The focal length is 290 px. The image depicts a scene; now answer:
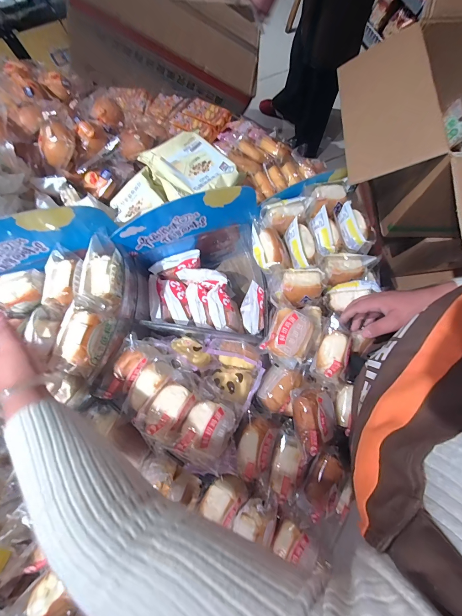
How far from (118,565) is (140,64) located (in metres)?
1.404

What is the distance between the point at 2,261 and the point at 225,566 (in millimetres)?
498

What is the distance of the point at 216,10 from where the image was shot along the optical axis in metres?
1.061

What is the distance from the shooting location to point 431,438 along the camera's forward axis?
218 millimetres

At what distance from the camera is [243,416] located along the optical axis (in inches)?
20.90

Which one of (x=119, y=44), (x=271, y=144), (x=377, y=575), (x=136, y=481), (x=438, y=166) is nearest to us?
(x=377, y=575)

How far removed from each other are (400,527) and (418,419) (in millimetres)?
81

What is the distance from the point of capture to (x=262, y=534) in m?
0.490

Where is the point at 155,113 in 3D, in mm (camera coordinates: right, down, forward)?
(-221, -577, 826)

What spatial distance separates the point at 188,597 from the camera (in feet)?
0.752

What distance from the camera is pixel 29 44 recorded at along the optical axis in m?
1.541

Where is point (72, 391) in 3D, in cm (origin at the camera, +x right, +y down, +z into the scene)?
(-26.4, 13.7, 51.8)

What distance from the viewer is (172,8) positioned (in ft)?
3.275

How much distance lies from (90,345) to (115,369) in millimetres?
76

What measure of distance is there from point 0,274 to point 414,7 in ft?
7.907

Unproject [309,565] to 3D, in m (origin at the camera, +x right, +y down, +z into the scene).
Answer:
(0.127, 0.406, 0.490)

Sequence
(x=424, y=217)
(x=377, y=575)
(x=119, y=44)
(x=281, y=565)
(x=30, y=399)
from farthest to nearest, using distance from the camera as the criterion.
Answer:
(x=119, y=44)
(x=424, y=217)
(x=30, y=399)
(x=281, y=565)
(x=377, y=575)

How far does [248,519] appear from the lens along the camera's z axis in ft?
1.658

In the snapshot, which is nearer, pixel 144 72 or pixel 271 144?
pixel 271 144

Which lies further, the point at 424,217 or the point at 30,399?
the point at 424,217

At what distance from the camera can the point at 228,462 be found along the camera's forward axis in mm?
498

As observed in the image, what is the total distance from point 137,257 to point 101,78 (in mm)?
1053

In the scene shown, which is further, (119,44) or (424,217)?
(119,44)
